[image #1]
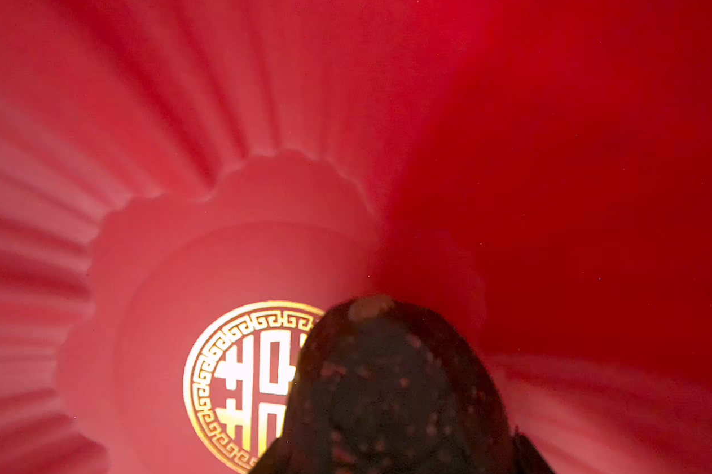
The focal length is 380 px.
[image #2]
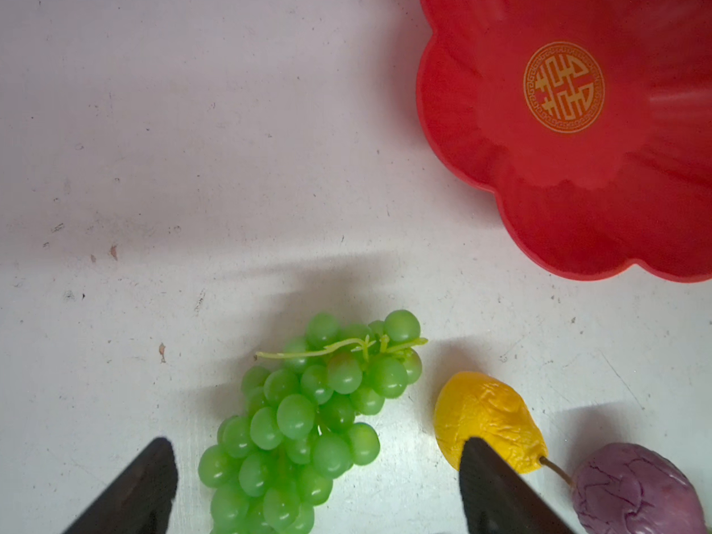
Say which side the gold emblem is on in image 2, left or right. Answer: Right
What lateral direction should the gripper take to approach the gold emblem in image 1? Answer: Left
